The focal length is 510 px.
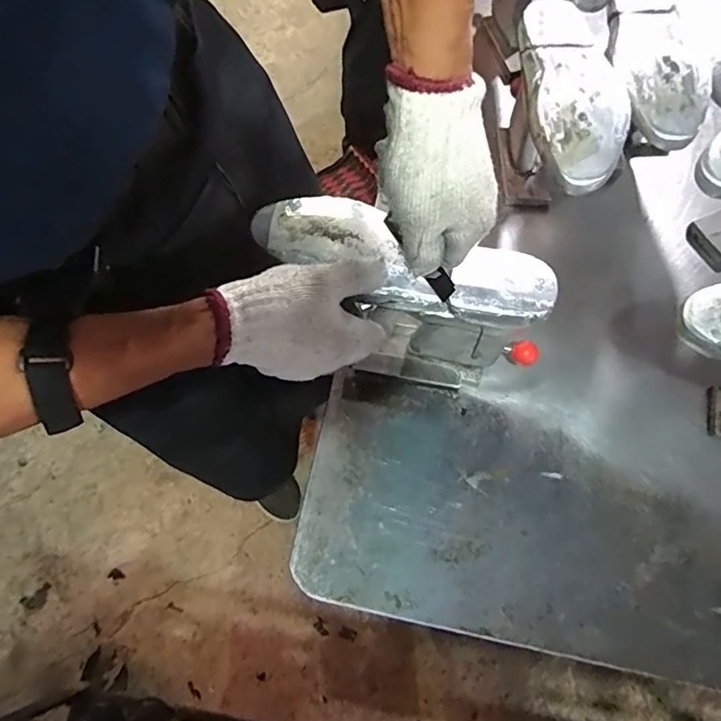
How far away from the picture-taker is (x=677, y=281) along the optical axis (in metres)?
0.626

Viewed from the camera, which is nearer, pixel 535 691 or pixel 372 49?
pixel 535 691

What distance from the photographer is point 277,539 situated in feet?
3.924

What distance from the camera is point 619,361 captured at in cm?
58.2

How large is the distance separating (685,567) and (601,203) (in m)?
0.445

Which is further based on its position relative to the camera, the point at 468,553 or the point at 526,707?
the point at 526,707

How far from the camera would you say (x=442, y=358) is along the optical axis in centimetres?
56.7

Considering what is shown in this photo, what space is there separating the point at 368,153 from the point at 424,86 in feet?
3.540

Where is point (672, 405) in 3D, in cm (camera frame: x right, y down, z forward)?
(34.7, 5.0, 56.2)

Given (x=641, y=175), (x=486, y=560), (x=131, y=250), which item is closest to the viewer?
(x=131, y=250)

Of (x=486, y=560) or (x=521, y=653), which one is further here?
(x=521, y=653)

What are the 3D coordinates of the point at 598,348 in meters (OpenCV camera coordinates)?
(0.276, -0.014, 0.588)

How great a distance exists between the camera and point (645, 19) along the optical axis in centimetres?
55.3

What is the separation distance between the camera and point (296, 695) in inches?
42.25

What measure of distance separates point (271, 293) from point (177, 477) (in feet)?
3.474

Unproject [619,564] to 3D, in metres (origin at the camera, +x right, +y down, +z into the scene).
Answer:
(0.257, 0.202, 0.502)

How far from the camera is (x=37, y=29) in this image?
0.211 m

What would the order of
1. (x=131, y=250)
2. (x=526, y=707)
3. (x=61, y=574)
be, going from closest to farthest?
(x=131, y=250) < (x=526, y=707) < (x=61, y=574)

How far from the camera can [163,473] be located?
1279 millimetres

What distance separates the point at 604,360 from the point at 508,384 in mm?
117

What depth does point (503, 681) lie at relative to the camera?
1.079 m

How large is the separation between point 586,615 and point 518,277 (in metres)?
0.331

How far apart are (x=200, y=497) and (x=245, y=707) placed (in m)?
0.462
